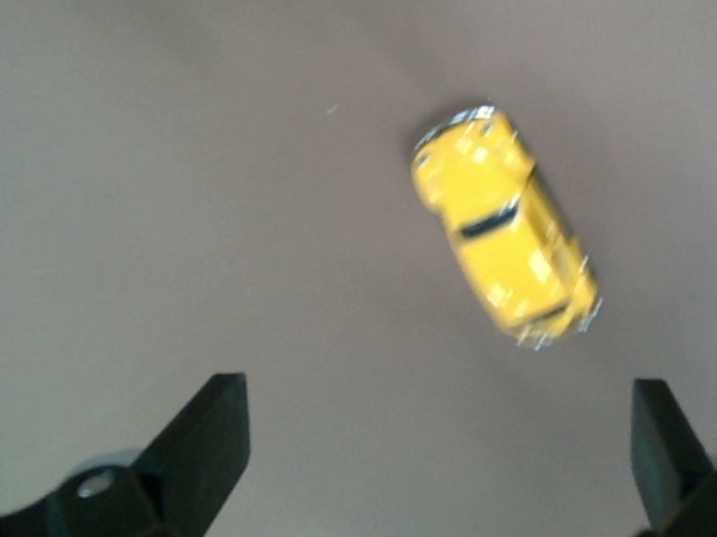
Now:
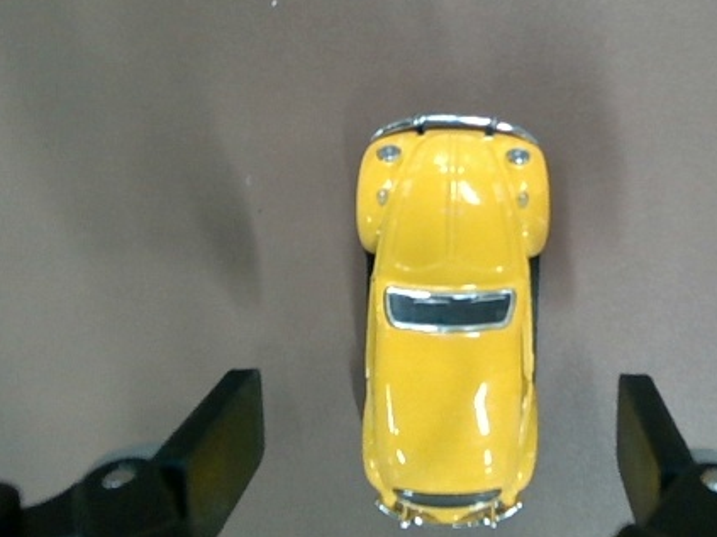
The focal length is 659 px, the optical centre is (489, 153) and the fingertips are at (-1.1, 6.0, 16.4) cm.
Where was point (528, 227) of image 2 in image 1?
[514, 163]
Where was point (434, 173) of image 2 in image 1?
[453, 154]
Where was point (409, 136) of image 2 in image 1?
[433, 142]
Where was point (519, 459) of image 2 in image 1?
[572, 281]
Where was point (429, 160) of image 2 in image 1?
[448, 148]
